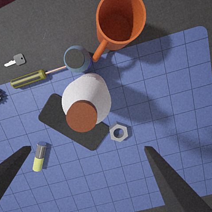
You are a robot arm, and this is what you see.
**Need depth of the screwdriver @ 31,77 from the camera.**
32.5cm.

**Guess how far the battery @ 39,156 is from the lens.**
36.9cm.

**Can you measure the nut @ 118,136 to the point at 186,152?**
17.8cm.

